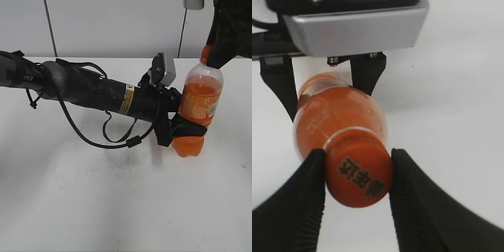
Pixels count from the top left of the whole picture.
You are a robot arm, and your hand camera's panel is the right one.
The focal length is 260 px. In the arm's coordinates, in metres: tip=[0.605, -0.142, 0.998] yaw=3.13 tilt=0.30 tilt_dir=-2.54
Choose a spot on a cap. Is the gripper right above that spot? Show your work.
Cap: pixel (359, 176)
Going straight down, the gripper lands at: (358, 170)
Gap right in the image ≈ -0.004 m
Gap up in the image ≈ 0.005 m, ignoring height (the point only appears below the landing spot because of the viewpoint)
Image right, in the arm's axes = (cos(yaw), sin(yaw)) = (cos(3.13), sin(3.13)) = (-1.000, 0.012)
Image up, in the arm's axes = (-sin(yaw), cos(yaw)) = (-0.012, -1.000)
Move = gap right × image right + gap up × image up = -0.004 × (-1.000, 0.012) + 0.005 × (-0.012, -1.000) = (0.004, -0.005) m
Goal = tip + move = (0.605, -0.142) + (0.004, -0.005) = (0.609, -0.147) m
Distance to move = √(0.004² + (-0.005)²) = 0.006 m
Lined up (within 0.02 m)? 0.006 < 0.02, so yes
